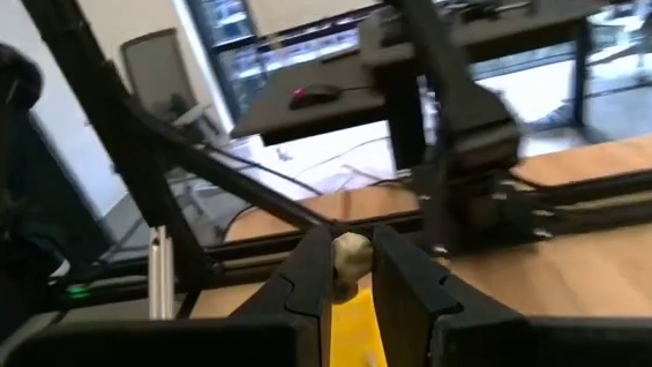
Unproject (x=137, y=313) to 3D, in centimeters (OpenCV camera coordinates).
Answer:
(-24.4, 16.8, 48.1)

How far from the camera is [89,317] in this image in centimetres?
50.5

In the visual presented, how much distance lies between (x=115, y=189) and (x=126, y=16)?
1374mm

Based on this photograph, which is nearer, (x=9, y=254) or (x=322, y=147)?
(x=9, y=254)

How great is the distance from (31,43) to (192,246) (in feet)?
8.153

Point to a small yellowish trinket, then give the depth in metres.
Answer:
[351,254], 0.098 metres

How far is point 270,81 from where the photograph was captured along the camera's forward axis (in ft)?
3.836

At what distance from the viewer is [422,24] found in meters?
0.414

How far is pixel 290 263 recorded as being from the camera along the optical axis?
80 mm

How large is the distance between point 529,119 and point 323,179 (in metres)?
1.432

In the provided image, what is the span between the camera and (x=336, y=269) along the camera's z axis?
96 mm

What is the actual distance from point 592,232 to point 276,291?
45.5 cm

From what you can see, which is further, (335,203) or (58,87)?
(58,87)

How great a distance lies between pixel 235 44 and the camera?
10.636 ft

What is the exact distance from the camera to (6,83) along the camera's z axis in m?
0.466

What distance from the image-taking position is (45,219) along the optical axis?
1.725ft

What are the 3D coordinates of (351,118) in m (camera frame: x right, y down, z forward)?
(0.055, -0.141, 0.806)

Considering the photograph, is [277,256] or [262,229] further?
[262,229]
